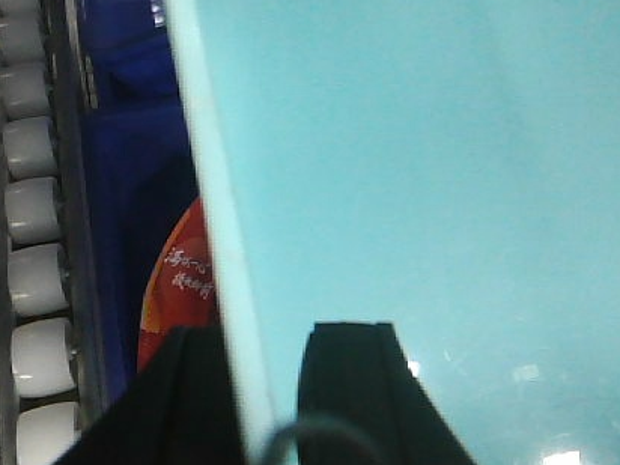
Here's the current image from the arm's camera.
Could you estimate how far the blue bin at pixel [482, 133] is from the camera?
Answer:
21.8 cm
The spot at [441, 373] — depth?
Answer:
20.6 cm
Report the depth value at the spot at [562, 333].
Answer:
21.2 cm
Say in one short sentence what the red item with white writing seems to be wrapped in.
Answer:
It seems to be wrapped in shiny plastic film.
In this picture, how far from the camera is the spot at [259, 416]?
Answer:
9.3 cm
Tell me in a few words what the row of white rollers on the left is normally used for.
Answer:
Moving goods along
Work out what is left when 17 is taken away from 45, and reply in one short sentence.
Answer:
Taking 17 away from 45 leaves 28.
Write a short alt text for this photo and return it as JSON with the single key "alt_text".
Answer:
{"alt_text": "Close view from a gripper of a pale turquoise surface, with a red item with white writing in a dark blue area and white rollers on the left."}
